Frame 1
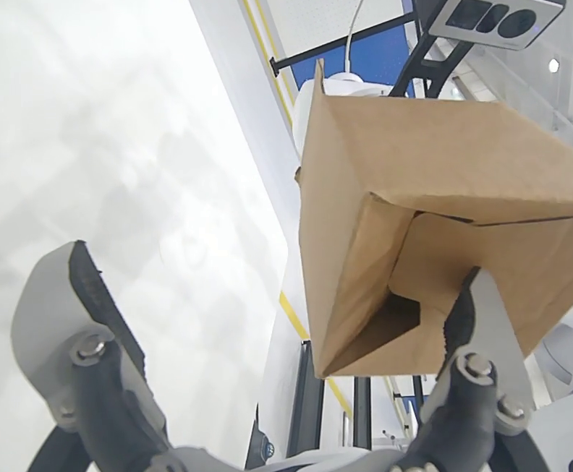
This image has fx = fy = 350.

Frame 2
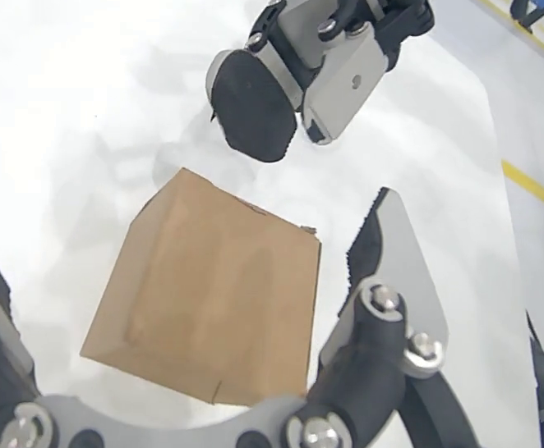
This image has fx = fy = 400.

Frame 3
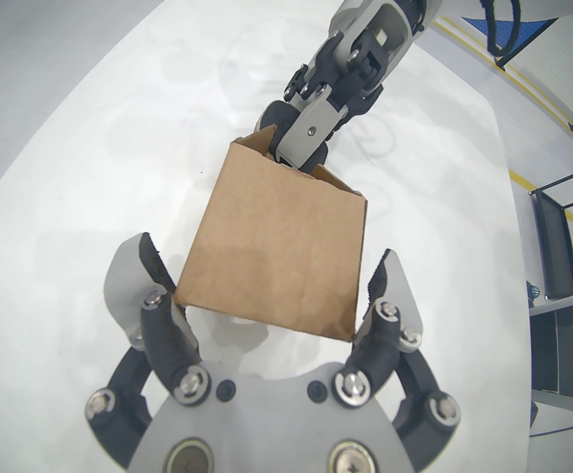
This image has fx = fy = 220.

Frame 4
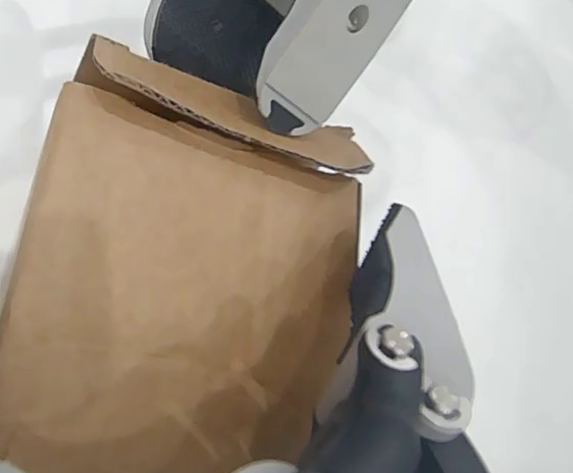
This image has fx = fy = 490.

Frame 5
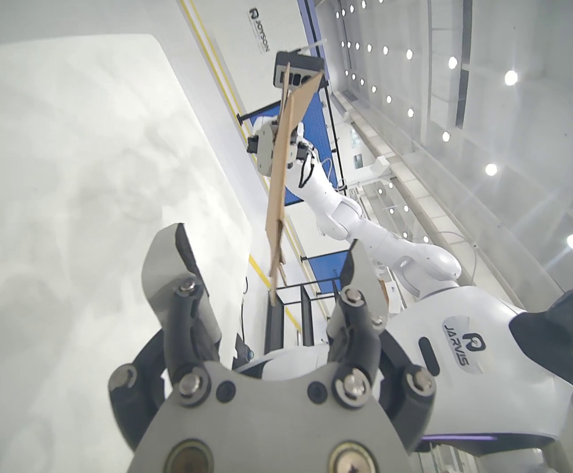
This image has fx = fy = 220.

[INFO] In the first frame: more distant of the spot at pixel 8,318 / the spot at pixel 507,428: The spot at pixel 8,318.
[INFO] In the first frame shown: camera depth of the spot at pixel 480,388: 0.075 m.
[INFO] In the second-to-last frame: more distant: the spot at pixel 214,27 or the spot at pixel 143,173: The spot at pixel 214,27.
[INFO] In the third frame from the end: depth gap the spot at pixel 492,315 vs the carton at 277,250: 0.143 m.
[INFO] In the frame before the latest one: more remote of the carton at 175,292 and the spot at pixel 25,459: The carton at 175,292.
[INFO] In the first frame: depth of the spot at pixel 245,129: 2.221 m.
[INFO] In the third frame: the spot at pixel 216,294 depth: 0.086 m.
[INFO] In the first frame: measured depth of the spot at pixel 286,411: 2.014 m.
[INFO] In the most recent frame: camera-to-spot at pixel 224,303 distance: 0.501 m.
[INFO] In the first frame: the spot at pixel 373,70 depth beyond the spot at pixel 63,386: 2.627 m.
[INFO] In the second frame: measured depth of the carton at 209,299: 0.162 m.
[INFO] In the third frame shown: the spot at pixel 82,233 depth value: 0.146 m.
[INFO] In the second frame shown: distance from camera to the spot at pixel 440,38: 2.241 m.
